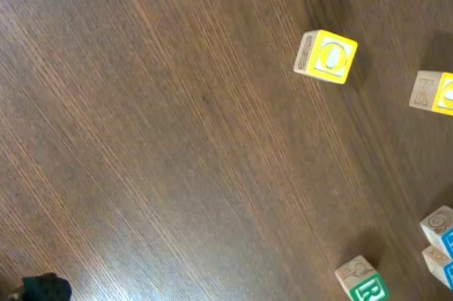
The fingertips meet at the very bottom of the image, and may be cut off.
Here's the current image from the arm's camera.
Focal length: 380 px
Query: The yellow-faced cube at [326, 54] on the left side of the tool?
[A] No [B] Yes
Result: A
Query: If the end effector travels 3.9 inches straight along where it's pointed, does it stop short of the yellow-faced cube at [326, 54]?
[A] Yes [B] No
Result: A
